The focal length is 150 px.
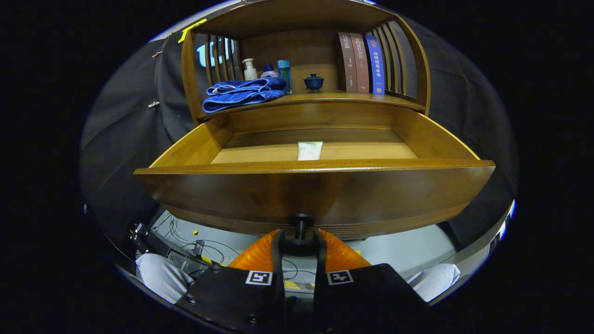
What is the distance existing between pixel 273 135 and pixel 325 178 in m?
0.326

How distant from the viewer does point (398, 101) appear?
0.245m

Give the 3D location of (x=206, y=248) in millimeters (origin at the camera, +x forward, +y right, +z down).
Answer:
(784, -651, 606)

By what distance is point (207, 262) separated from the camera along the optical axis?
0.714 m

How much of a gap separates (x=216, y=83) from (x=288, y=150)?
0.929 ft

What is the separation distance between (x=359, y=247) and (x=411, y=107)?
78.7cm

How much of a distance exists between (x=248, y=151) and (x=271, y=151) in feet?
0.197

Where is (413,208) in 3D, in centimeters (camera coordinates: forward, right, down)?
(12.4, 12.0, 4.3)

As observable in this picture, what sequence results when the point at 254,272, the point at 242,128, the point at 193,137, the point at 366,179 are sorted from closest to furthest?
the point at 254,272
the point at 366,179
the point at 193,137
the point at 242,128

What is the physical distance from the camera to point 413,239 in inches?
25.73

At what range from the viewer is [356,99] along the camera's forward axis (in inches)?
9.46

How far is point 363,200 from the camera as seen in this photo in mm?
120

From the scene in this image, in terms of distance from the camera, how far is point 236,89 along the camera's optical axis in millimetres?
264

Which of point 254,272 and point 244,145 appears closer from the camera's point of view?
point 254,272

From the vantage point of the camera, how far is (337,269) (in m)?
0.073

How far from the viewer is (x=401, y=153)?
283mm

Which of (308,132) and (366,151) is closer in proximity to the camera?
(366,151)

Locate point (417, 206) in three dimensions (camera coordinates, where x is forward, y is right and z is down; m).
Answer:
(0.121, 0.125, 0.040)

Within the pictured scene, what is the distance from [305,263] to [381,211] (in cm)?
79.3

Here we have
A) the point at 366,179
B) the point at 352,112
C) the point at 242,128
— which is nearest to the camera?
the point at 366,179

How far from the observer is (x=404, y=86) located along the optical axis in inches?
10.44

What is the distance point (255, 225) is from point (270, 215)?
28mm
